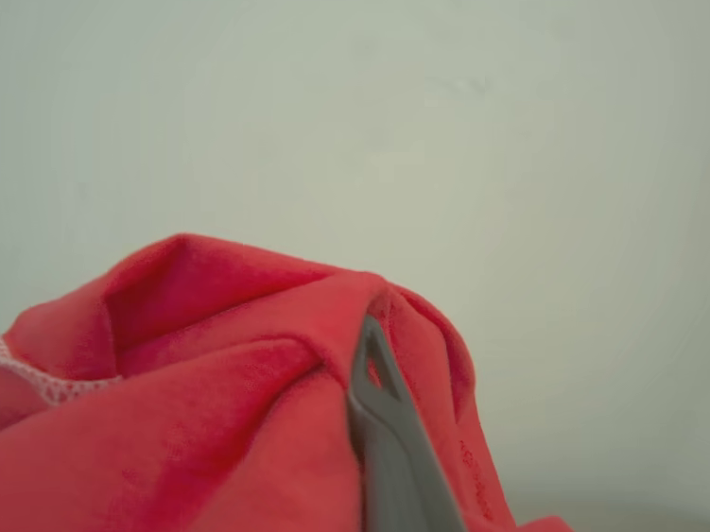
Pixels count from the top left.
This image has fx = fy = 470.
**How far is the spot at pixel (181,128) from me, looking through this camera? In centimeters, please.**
about 57.4 cm

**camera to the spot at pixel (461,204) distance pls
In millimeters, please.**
about 611 mm

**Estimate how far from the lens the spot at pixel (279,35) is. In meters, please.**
about 0.556 m

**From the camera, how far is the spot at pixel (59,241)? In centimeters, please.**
about 59.3 cm

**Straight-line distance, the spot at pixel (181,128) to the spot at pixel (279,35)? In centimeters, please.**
about 15.7 cm

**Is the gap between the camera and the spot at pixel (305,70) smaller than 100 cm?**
yes

